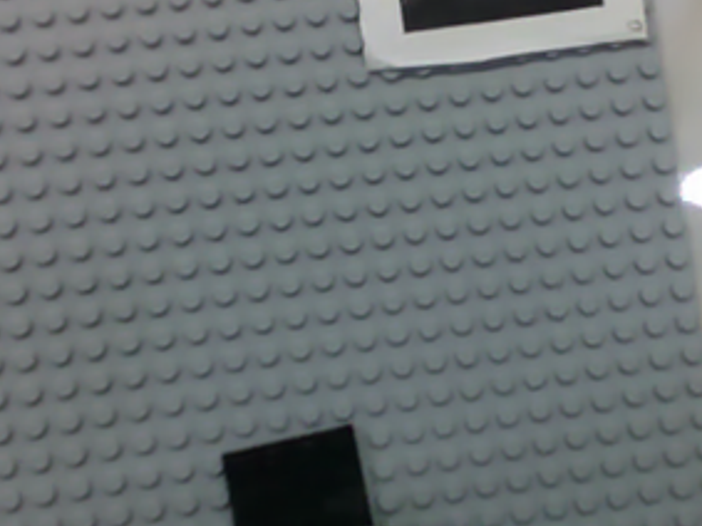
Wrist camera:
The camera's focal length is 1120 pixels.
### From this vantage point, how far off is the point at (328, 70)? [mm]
Around 272 millimetres.

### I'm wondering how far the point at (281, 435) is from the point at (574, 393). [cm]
Looks like 7.3 centimetres.

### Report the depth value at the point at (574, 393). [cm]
The point at (574, 393) sits about 27.5 centimetres away.

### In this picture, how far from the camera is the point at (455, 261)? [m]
I'd say 0.274 metres.

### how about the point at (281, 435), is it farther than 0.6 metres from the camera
no

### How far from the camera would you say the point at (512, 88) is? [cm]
Around 27.5 centimetres.

